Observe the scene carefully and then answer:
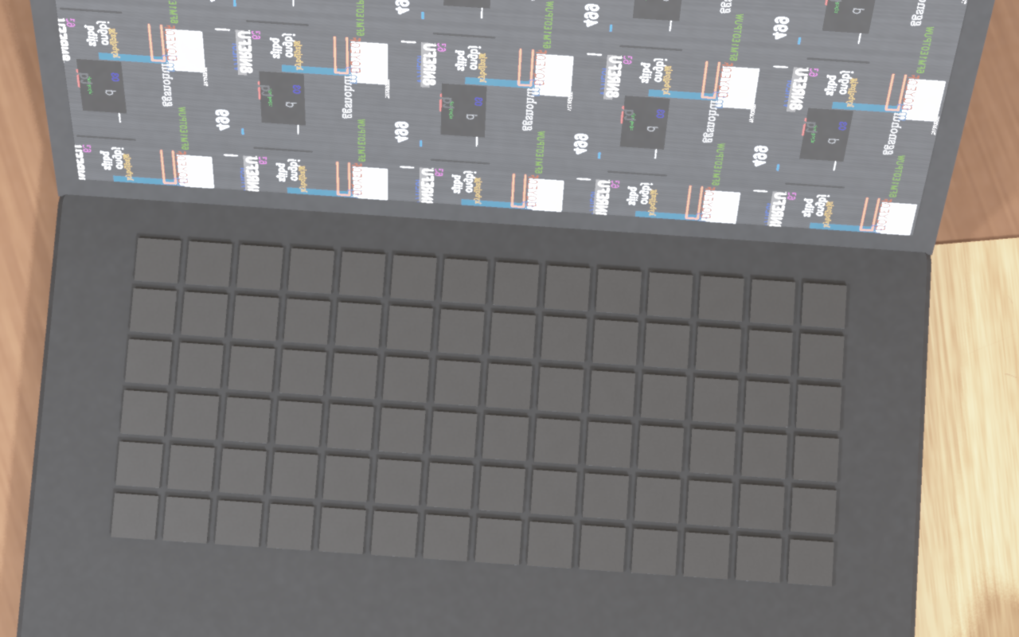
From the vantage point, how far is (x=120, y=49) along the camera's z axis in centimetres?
92.9

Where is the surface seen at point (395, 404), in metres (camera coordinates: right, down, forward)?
(-0.042, 0.031, 0.980)

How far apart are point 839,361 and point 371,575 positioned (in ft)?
0.620

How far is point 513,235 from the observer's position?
989 mm

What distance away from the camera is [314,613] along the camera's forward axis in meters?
0.968

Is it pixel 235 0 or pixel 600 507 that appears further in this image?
pixel 600 507

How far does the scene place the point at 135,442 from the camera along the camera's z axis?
0.977m

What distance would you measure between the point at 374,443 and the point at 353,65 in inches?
5.61

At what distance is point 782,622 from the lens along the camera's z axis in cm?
96.8

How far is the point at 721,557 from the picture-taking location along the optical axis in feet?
3.183

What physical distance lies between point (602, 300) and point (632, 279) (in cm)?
1.4

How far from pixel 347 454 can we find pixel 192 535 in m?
0.064

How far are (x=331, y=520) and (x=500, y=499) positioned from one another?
0.203 ft

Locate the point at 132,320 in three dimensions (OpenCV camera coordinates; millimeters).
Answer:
(-139, 1, 983)

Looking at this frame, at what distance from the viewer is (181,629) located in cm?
96.7

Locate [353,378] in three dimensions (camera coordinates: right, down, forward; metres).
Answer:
(-0.058, 0.022, 0.980)

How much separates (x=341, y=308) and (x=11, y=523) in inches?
5.74

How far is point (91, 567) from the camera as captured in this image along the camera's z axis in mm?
970

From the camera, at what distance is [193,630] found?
3.173 ft

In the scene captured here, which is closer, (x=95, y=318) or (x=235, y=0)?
(x=235, y=0)
